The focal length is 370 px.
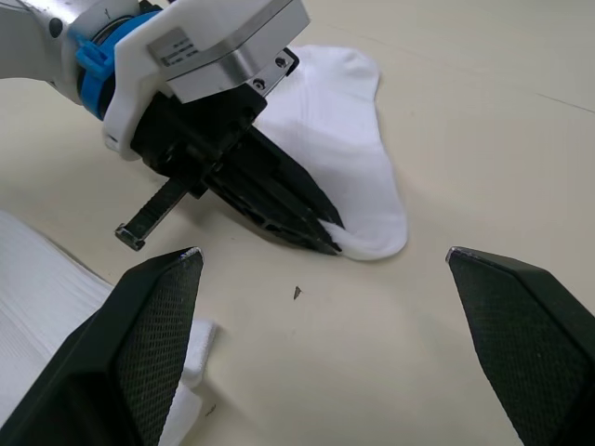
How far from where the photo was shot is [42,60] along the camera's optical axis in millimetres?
162

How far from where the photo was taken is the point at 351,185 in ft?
0.726

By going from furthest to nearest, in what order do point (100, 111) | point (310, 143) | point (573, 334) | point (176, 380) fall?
point (310, 143) > point (100, 111) > point (176, 380) > point (573, 334)

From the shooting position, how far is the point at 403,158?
0.239 m

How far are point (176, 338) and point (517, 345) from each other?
72 millimetres

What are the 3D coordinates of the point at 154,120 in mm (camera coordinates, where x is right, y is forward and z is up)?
(-59, 153, 42)

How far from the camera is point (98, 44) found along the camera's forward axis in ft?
0.502

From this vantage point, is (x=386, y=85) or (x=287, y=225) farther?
(x=386, y=85)

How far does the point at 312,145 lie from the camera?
248 millimetres

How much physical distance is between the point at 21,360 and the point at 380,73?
11.94 inches

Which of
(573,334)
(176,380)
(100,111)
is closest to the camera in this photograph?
(573,334)

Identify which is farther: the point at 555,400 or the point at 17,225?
the point at 17,225

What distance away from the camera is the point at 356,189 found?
0.219 m

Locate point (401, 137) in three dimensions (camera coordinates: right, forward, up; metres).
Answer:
(0.073, 0.254, 0.058)

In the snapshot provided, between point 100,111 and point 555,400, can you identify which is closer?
point 555,400

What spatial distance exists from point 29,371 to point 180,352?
12.2 centimetres

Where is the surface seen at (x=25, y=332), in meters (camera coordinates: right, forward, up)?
(-0.127, 0.170, -0.053)

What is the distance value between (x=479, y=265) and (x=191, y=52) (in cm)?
10.3

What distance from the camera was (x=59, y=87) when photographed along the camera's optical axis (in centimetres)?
17.2

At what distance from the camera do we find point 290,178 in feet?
0.602

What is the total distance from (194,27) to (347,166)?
143 mm

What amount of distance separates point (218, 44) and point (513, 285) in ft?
0.332

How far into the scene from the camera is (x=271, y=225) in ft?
0.615
